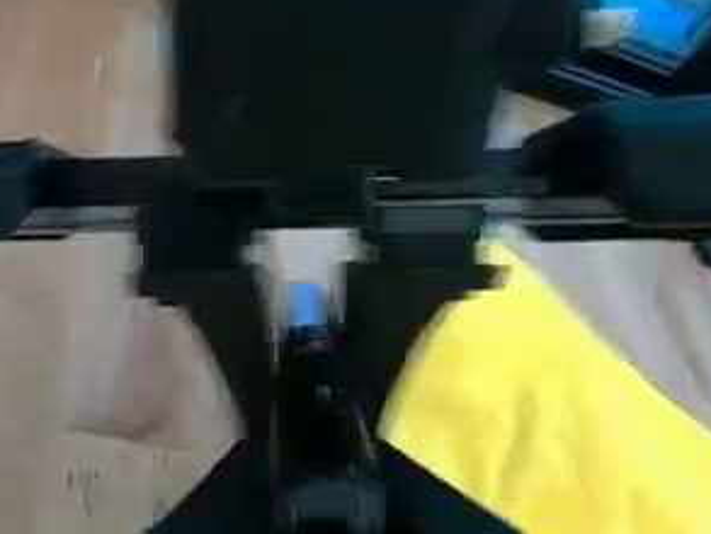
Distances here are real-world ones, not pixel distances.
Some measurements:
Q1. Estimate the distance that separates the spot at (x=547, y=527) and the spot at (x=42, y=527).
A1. roughly 175 millimetres

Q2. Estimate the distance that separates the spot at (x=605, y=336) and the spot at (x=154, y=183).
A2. roughly 312 millimetres

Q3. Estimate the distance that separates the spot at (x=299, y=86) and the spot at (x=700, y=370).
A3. roughly 380 millimetres

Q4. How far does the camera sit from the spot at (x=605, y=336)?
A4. roughly 431 millimetres

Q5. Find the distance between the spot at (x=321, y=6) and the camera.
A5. roughly 135 millimetres

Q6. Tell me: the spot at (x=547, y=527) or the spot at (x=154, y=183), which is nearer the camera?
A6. the spot at (x=154, y=183)

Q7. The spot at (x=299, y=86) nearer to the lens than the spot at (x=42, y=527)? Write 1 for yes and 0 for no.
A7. 1

